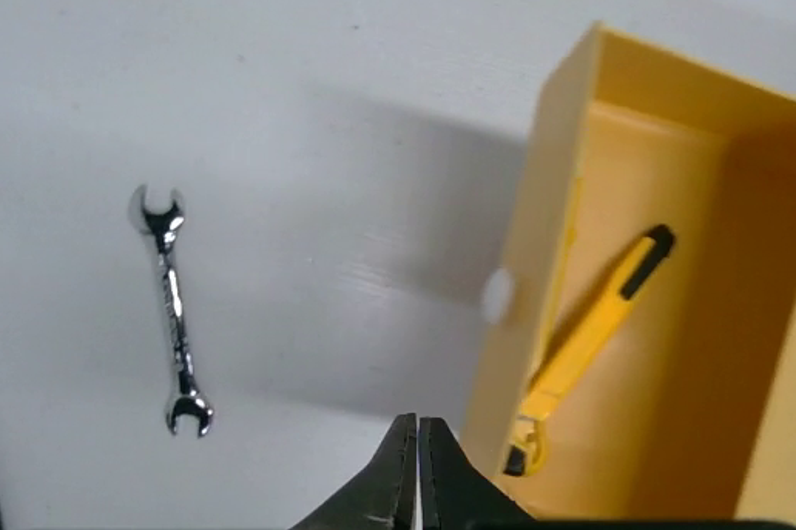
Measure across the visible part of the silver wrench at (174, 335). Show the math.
Physical size ≈ 12.8 cm
Endpoints: (157, 212), (186, 415)
Size in pixels = √((186 − 157)² + (415 − 212)²) = 205 px
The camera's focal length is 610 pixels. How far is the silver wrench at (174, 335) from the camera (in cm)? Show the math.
Distance from the camera = focal length × physical size ÷ size in pixels = 610 × 12.8 ÷ 205 = 38.1 cm
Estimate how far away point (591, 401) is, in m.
0.26
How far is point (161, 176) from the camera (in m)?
0.37
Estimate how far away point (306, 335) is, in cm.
39.3
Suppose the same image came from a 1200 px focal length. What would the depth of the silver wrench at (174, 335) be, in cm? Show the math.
Distance from the camera = focal length × physical size ÷ size in pixels = 1200 × 12.8 ÷ 205 = 74.9 cm
